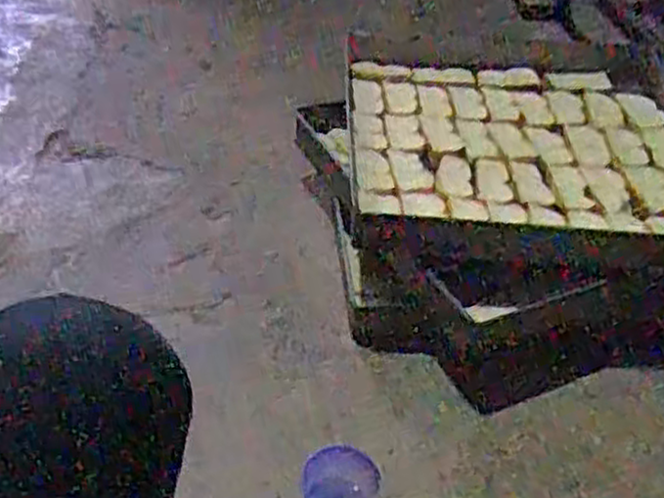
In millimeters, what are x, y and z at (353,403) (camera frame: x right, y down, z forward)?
(26, 191, 942)

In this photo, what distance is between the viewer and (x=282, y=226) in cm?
105.7

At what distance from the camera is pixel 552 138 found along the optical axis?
1.11 metres

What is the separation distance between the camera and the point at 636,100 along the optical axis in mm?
1218

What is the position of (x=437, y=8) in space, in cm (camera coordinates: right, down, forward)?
(15.2, -34.6, 114.7)

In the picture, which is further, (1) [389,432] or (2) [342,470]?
(1) [389,432]

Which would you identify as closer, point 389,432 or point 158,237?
point 389,432

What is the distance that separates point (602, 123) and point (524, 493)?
0.59 m

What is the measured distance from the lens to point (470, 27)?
121.0cm

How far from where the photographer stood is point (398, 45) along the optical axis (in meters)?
1.21

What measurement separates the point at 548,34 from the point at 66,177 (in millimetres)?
776

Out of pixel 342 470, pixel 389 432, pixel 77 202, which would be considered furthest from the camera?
pixel 77 202

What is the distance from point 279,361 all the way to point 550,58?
0.66m

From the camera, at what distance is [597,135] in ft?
3.82

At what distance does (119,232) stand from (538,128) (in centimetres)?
63.8

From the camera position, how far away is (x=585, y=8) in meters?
1.19

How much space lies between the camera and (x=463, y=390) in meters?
0.95

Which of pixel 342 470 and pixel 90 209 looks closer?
pixel 342 470

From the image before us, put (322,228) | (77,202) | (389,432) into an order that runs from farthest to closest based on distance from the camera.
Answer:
(77,202) → (322,228) → (389,432)

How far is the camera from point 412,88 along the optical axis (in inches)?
48.37

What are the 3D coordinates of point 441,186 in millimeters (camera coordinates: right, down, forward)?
(140, -79, 1006)

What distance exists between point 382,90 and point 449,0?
0.543 ft

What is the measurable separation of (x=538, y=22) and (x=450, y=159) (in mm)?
334
